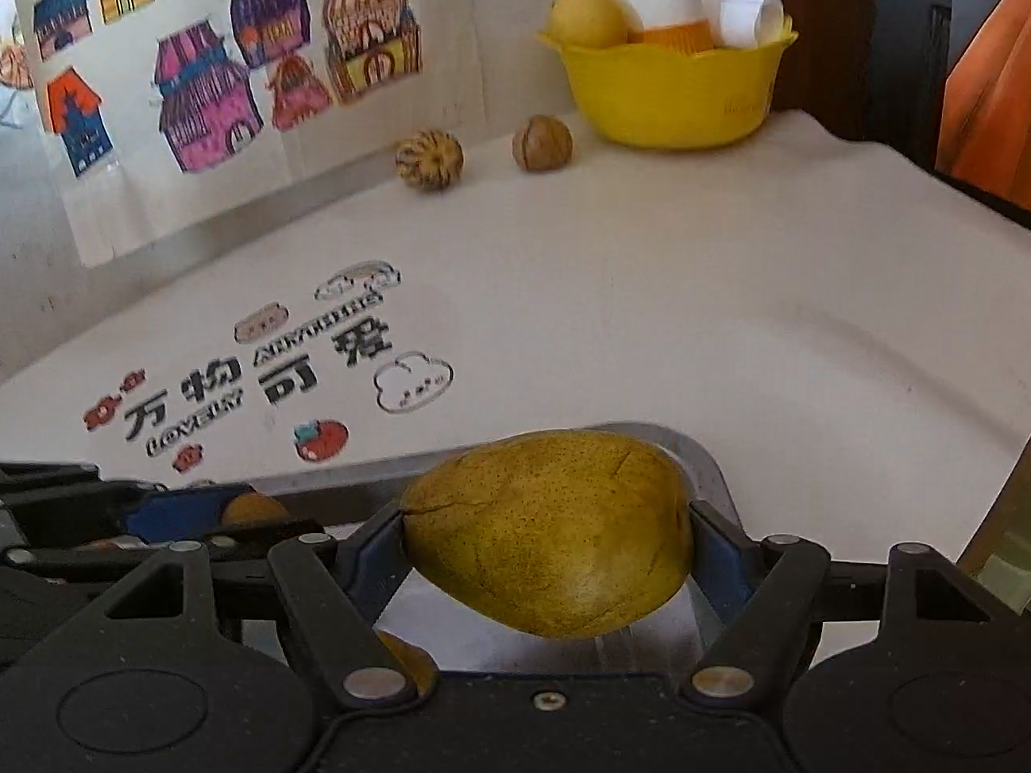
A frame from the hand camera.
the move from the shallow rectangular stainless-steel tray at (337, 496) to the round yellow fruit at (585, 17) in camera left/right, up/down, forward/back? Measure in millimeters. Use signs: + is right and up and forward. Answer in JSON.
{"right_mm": 111, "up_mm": 305, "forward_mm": 149}

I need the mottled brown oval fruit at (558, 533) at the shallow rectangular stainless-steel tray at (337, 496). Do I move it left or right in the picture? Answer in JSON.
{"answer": "left"}

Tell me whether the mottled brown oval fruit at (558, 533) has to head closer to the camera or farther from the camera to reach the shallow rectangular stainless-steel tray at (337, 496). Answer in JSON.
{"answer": "farther"}

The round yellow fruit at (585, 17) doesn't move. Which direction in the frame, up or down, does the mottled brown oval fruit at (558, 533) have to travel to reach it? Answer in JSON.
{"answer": "up"}

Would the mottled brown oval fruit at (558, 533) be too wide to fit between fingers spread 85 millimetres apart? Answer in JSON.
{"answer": false}

